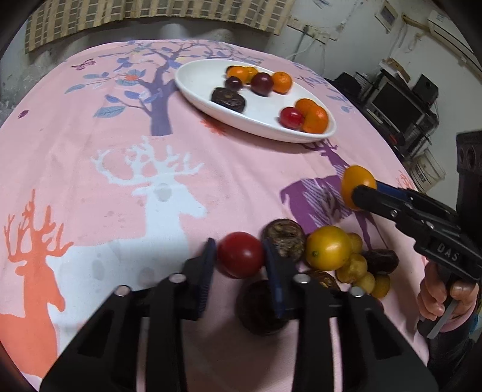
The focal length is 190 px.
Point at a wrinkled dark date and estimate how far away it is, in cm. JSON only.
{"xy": [284, 238], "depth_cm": 12.9}
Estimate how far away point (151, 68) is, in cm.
25.4
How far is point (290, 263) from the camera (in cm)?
9.1
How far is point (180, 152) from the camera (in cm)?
16.5
